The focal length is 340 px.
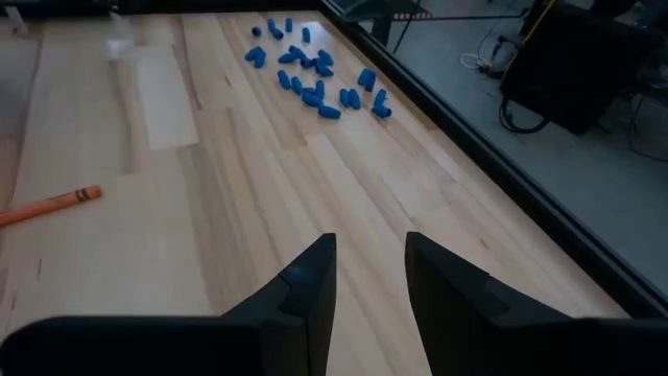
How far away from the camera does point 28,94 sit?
0.322m

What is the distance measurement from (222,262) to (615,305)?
0.956 ft

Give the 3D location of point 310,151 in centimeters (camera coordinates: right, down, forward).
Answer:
(-2.6, -3.6, 32.4)

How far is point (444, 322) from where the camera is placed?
0.247 feet

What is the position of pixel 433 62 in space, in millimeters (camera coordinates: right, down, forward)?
(703, -935, 2477)

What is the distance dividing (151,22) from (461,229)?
48.3 centimetres

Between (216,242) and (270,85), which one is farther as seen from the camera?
(270,85)

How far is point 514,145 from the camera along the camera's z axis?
1.861m

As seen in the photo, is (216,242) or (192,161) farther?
(192,161)

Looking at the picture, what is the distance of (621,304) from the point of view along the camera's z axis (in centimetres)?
25.3

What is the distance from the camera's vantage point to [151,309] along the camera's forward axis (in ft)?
0.660

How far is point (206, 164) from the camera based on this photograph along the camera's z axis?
0.956 feet

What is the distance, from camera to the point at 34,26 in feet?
1.347

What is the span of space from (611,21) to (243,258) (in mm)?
2236

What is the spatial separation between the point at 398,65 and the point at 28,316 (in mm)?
428

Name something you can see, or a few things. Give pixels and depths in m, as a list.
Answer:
- loose orange crayon [52,205]: 0.236 m

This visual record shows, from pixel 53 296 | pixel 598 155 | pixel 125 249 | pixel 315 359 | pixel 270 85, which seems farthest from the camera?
pixel 598 155

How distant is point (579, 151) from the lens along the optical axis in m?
1.914
